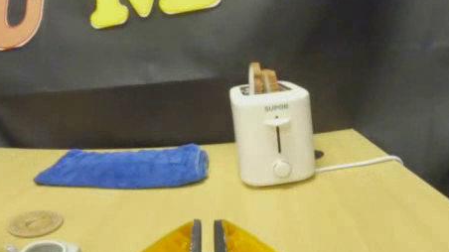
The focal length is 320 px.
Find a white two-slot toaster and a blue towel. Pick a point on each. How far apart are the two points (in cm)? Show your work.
White two-slot toaster: pixel (269, 113), depth ~ 46.2 cm
Blue towel: pixel (145, 168), depth ~ 58.9 cm
Offset across the image ~ 25.5 cm
Depth offset = 58.9 - 46.2 = 12.7 cm
Total distance = sqrt(offset across the image**2 + depth offset**2) = sqrt(25.5**2 + 12.7**2) = 28.5 cm
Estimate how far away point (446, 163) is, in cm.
55.0
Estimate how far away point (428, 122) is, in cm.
57.1
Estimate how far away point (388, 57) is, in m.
0.598
